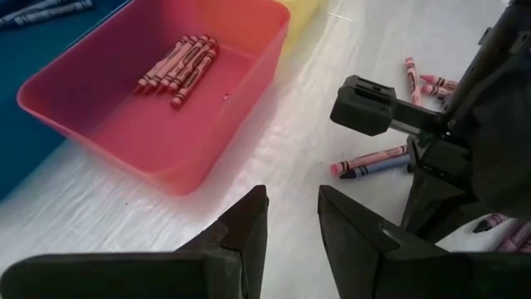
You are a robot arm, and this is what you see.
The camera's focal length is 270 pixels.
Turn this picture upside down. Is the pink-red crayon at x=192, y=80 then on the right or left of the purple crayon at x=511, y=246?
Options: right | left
right
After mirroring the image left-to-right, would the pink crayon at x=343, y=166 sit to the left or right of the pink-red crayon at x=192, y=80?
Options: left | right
left
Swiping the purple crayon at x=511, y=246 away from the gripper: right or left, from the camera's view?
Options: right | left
right
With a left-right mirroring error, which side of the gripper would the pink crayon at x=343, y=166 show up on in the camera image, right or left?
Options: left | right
left
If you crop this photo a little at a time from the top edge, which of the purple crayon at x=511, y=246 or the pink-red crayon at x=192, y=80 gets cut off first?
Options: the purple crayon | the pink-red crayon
the pink-red crayon
